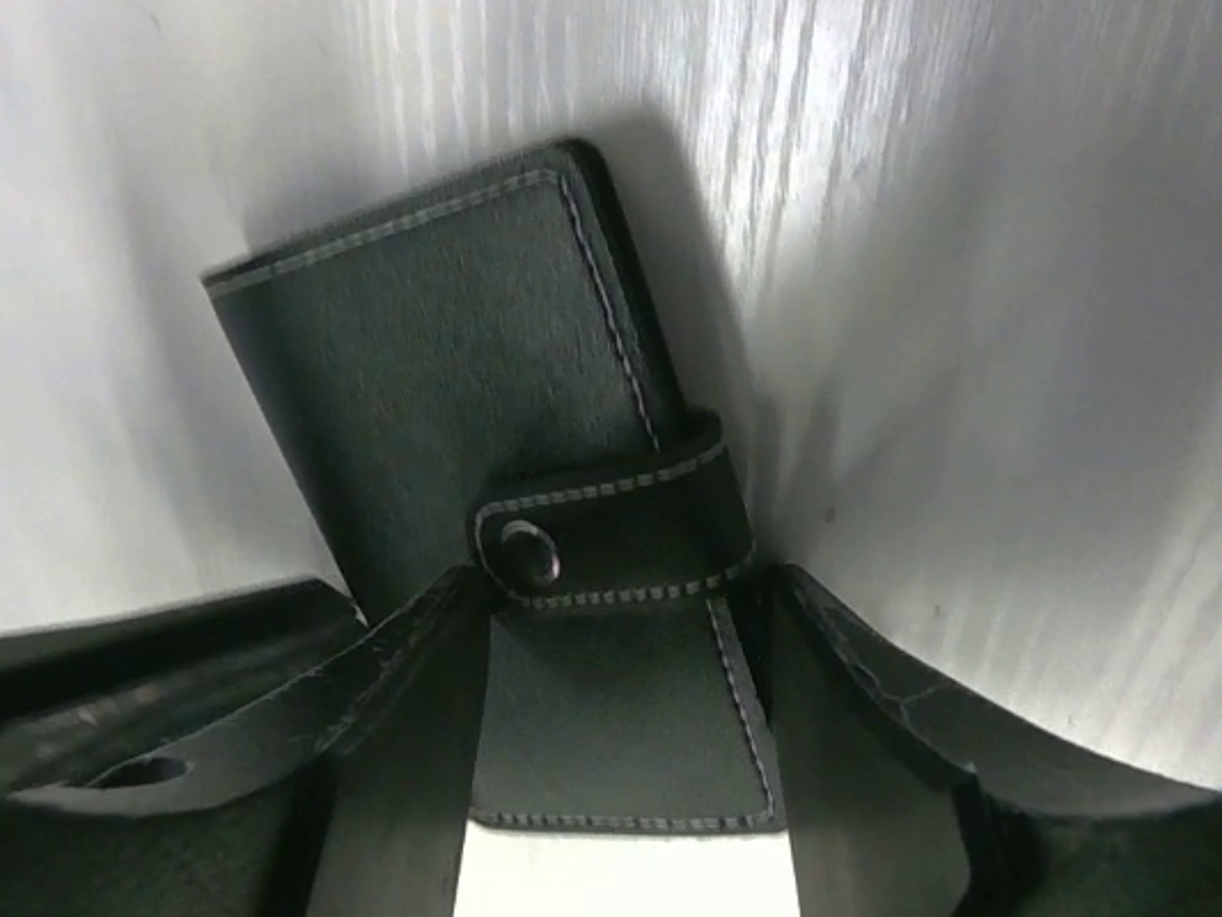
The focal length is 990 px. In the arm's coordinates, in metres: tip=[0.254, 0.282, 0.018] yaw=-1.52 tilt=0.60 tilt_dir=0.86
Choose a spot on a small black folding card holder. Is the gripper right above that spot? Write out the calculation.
Small black folding card holder: pixel (491, 434)
Where the gripper would land: (622, 582)
Gap right in the image ≈ -0.020 m
Gap up in the image ≈ 0.022 m
Image right, in the arm's axes = (cos(yaw), sin(yaw)) = (cos(-1.52), sin(-1.52)) = (0.051, -0.999)
Image up, in the arm's axes = (-sin(yaw), cos(yaw)) = (0.999, 0.051)
Move = gap right × image right + gap up × image up = -0.020 × (0.051, -0.999) + 0.022 × (0.999, 0.051) = (0.021, 0.021) m
New position = tip + move = (0.254, 0.282) + (0.021, 0.021) = (0.275, 0.303) m
Distance to move = √(0.021² + 0.021²) = 0.030 m
Lined up (within 0.02 m)? 0.030 ≥ 0.02, so no
